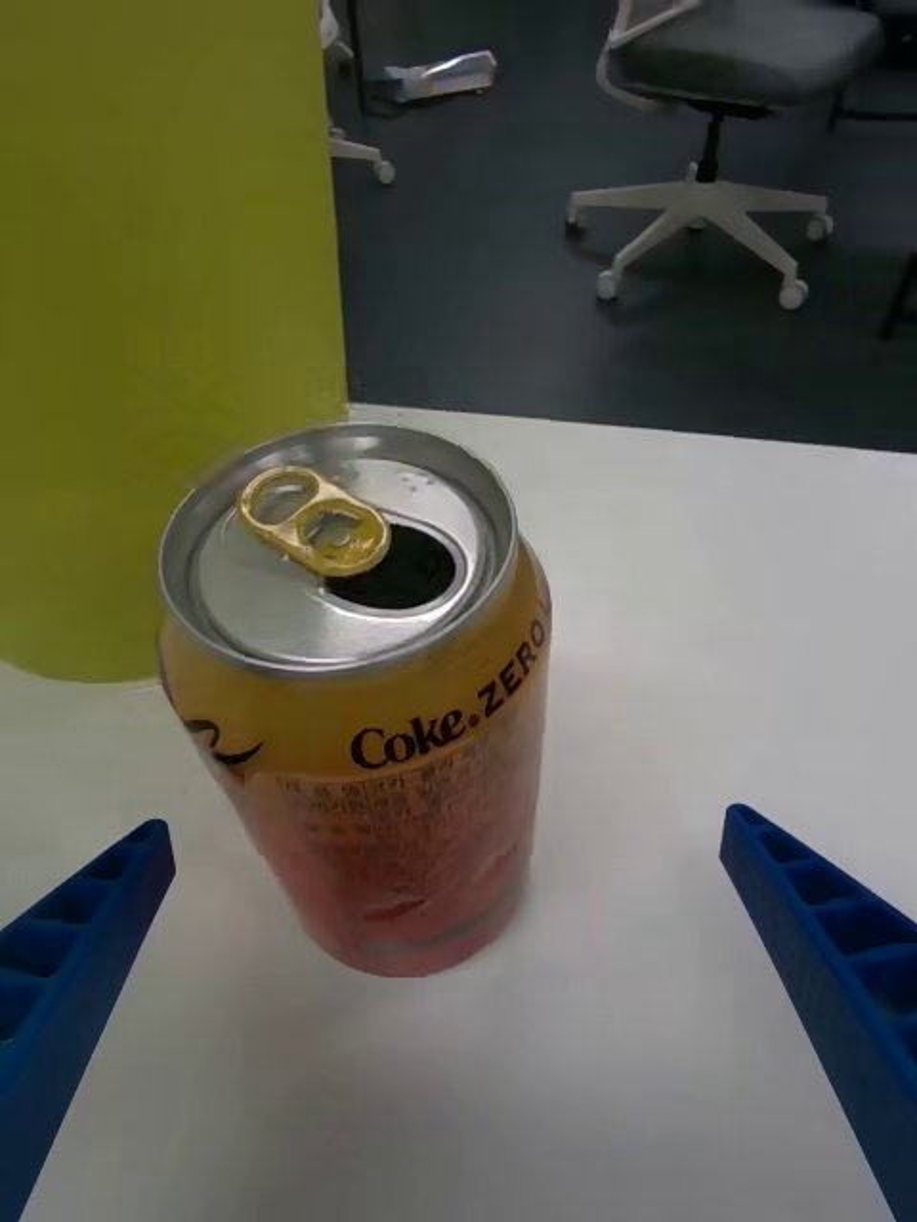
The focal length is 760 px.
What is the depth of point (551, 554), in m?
0.288
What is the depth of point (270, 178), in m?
0.180
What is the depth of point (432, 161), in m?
2.643
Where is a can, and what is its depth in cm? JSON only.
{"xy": [363, 705], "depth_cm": 10.2}
